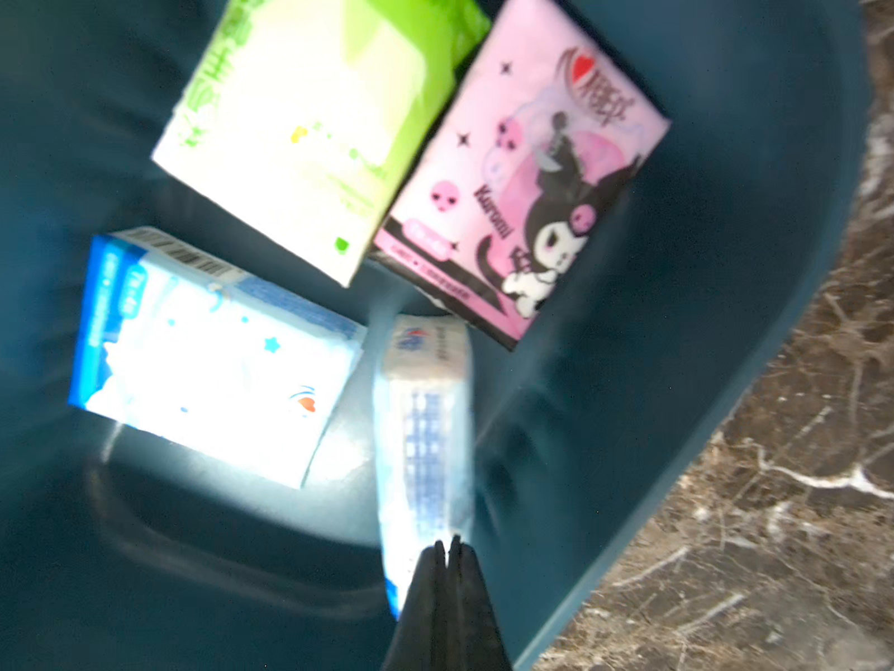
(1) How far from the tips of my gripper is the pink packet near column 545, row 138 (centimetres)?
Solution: ~10.1 cm
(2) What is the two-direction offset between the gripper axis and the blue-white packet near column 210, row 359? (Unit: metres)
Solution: 0.067 m to the left, then 0.036 m up
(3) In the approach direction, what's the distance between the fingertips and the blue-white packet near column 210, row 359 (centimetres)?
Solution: ~3.1 cm
